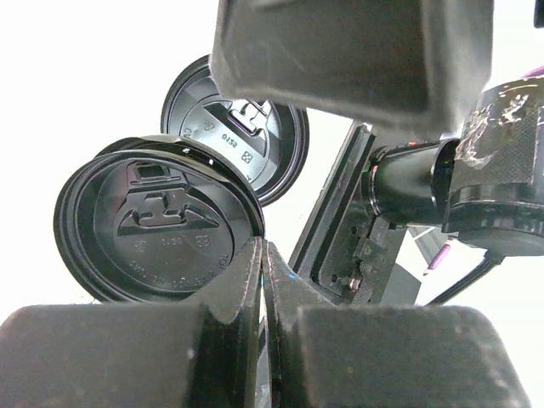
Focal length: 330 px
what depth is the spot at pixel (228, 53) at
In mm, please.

91 millimeters.

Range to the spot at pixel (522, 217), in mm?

155 millimeters.

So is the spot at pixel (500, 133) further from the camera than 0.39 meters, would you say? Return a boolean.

False

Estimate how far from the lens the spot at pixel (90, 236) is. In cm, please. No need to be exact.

15 centimeters.

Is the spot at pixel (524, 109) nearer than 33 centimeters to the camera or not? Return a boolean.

True

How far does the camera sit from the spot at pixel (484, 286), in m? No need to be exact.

0.35 meters.

